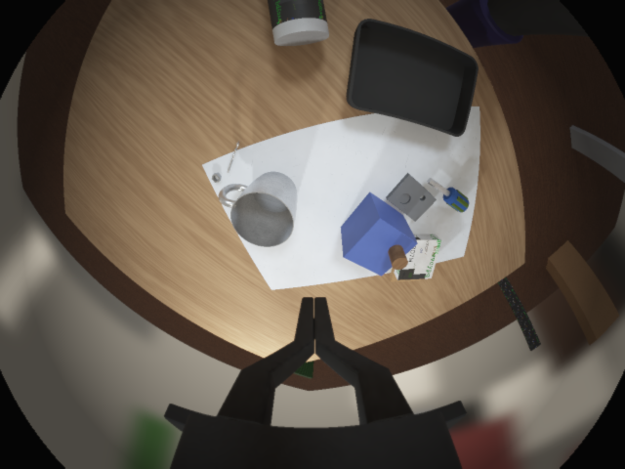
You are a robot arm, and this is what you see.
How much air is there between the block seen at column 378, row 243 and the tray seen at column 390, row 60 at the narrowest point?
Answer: Approx. 11 cm
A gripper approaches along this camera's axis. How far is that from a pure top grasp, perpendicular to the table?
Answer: Approx. 37°
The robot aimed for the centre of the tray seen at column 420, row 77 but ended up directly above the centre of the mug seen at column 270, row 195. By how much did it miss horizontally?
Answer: Approx. 24 cm
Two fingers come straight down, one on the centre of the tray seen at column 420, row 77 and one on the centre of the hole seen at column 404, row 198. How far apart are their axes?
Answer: Approx. 17 cm
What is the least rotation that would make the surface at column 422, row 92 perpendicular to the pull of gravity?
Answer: Approx. 0°
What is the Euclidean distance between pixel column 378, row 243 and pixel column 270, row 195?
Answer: Approx. 16 cm
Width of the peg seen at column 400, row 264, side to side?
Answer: Approx. 2 cm
